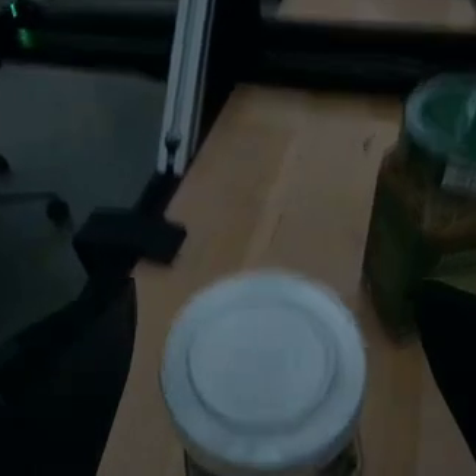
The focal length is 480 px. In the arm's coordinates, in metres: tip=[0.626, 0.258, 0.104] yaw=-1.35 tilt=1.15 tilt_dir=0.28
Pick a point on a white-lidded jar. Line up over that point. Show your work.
White-lidded jar: pixel (265, 371)
Going straight down, the gripper lands at: (285, 296)
Error right in the image: about -0.006 m
Error up in the image: about -0.018 m
Image right, in the arm's axes = (cos(yaw), sin(yaw)) = (cos(-1.35), sin(-1.35)) = (0.219, -0.976)
Image up, in the arm's axes = (-sin(yaw), cos(yaw)) = (0.976, 0.219)
Move = error right * image right + error up * image up = -0.006 * (0.219, -0.976) + (-0.018) * (0.976, 0.219) = (-0.019, 0.002) m
Goal = tip + move = (0.626, 0.258) + (-0.019, 0.002) = (0.607, 0.260) m
Distance to move = sqrt((-0.019)^2 + 0.002^2) = 0.019 m
Already lined up (within 0.02 m)? 0.019 < 0.02, so yes
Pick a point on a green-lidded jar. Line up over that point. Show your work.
Green-lidded jar: pixel (454, 190)
Going straight down, the gripper lands at: (285, 296)
Error right in the image: about 0.054 m
Error up in the image: about 0.045 m
Image right, in the arm's axes = (cos(yaw), sin(yaw)) = (cos(-1.35), sin(-1.35)) = (0.219, -0.976)
Image up, in the arm's axes = (-sin(yaw), cos(yaw)) = (0.976, 0.219)
Move = error right * image right + error up * image up = 0.054 * (0.219, -0.976) + 0.045 * (0.976, 0.219) = (0.056, -0.043) m
Goal = tip + move = (0.626, 0.258) + (0.056, -0.043) = (0.682, 0.215) m
Distance to move = sqrt(0.056^2 + (-0.043)^2) = 0.071 m
Already lined up (within 0.02 m)? 0.071 >= 0.02, so no
